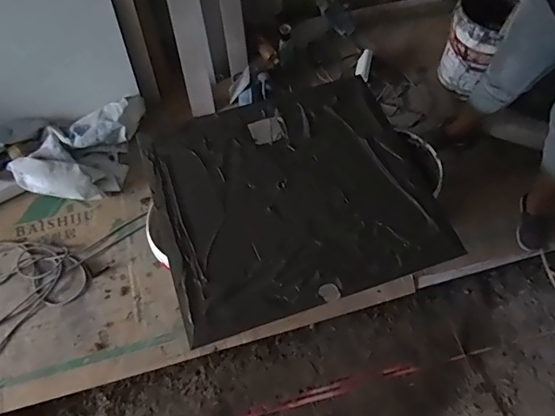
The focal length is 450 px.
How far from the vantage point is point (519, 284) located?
1764mm

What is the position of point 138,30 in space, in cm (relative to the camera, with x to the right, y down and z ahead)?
(-60.2, -77.0, 196.5)

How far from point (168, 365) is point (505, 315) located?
4.125 ft

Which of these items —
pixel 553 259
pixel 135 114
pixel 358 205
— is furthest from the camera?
pixel 135 114

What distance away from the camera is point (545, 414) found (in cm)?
158.7

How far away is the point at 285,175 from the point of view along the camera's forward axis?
146.3 centimetres

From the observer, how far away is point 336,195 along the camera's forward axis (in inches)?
56.40

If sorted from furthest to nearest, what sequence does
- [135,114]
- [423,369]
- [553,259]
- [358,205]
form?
[135,114] → [553,259] → [423,369] → [358,205]

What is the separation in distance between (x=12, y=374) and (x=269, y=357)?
0.890m

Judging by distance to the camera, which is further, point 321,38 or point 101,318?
point 321,38

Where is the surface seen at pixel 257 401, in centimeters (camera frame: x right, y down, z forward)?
(-6.9, 67.5, 158.7)

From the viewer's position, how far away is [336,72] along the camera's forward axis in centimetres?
230.2

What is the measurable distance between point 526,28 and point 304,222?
0.867m

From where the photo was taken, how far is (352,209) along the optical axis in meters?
1.414

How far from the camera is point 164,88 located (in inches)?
83.50

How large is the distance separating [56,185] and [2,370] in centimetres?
71.0

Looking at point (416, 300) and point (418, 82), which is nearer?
point (416, 300)

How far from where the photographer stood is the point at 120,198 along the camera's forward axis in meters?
1.907

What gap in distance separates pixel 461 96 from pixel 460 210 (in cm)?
64.8

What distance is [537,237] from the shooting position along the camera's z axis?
1.816 metres

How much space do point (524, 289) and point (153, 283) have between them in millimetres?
1427

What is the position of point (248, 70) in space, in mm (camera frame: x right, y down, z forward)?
(-136, -654, 2158)

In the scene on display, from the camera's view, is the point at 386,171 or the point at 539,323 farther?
the point at 539,323
